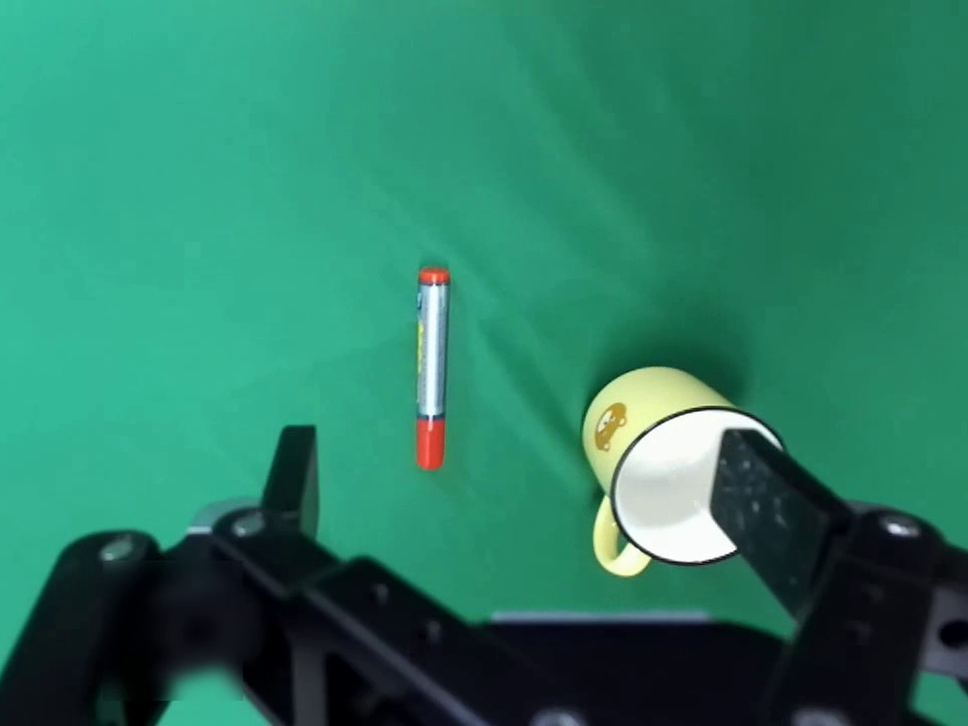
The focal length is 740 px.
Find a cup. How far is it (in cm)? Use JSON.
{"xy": [657, 419], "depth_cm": 39.4}
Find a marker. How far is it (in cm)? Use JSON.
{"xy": [434, 275], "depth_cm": 43.5}
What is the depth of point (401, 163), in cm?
42.2
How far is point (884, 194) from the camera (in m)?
0.430
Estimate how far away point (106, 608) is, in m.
0.095
